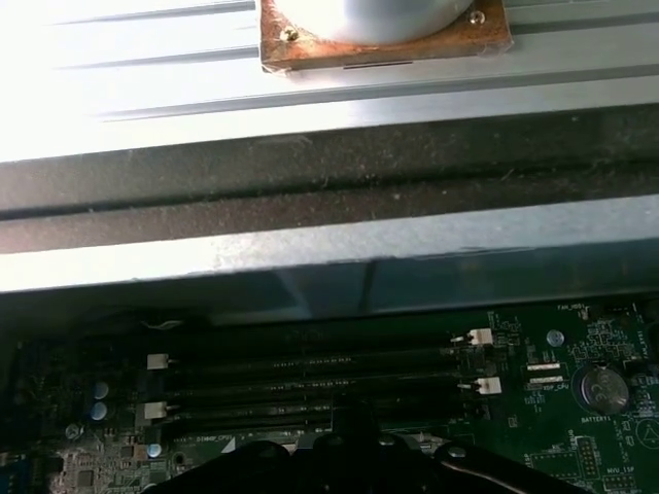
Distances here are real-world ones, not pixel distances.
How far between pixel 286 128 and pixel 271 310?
0.123 meters

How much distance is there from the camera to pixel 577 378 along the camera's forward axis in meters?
0.183

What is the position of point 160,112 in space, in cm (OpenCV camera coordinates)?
(-10.8, -8.8, 25.7)

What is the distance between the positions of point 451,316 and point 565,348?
0.055 m

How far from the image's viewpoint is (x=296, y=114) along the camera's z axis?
252mm

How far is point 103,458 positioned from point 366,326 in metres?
0.135

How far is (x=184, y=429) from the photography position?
18.5 centimetres

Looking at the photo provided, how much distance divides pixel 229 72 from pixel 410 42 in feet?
0.384

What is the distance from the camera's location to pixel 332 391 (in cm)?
18.7

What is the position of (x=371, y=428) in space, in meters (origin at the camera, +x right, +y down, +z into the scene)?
(0.012, 0.053, 0.121)

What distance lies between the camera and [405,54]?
10.01 inches

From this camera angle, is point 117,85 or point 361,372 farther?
point 117,85

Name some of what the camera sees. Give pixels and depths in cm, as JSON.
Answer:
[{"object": "coin battery", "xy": [597, 386], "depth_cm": 17.9}]

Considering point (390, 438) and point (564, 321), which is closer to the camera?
point (390, 438)

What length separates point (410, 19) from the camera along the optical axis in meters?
0.240

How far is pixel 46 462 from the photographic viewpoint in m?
0.185

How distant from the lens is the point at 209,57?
0.876 ft

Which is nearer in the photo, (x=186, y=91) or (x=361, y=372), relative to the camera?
(x=361, y=372)
